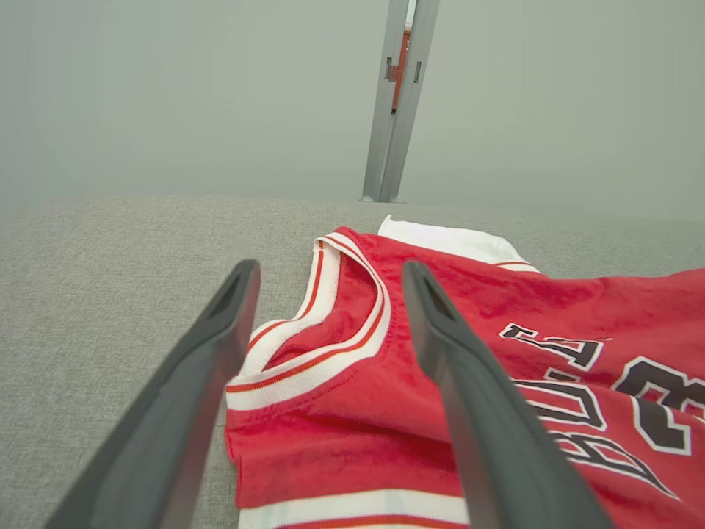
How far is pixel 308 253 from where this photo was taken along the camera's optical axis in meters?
0.308

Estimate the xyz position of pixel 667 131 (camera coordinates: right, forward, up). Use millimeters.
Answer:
(642, 752, 271)

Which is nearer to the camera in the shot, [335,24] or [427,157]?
[335,24]

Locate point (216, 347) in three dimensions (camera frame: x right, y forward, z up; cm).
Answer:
(-2.8, 7.3, -1.7)

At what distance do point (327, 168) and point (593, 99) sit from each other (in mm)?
520

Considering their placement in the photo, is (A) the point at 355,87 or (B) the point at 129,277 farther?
(A) the point at 355,87

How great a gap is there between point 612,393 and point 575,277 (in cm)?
15.1

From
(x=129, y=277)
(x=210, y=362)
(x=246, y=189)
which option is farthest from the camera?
(x=246, y=189)

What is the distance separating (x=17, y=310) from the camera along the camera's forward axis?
221mm

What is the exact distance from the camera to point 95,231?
0.307m

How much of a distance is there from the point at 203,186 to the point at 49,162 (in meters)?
0.288

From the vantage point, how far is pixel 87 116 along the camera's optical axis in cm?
57.7

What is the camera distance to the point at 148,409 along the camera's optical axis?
5.9 centimetres

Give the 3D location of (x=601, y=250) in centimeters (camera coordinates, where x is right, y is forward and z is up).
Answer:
(25.7, 38.9, 1.5)

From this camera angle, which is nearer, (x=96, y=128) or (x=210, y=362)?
(x=210, y=362)

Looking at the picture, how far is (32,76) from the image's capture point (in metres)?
0.526

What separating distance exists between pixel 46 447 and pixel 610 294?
0.364 meters

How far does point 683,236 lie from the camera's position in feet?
1.514

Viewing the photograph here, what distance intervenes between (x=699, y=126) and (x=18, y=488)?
3.691 feet

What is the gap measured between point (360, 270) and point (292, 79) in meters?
0.472

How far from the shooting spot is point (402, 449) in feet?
0.577

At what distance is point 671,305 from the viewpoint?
0.873 ft

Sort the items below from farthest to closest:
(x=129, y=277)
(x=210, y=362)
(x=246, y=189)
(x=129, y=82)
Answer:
(x=246, y=189) > (x=129, y=82) > (x=129, y=277) > (x=210, y=362)
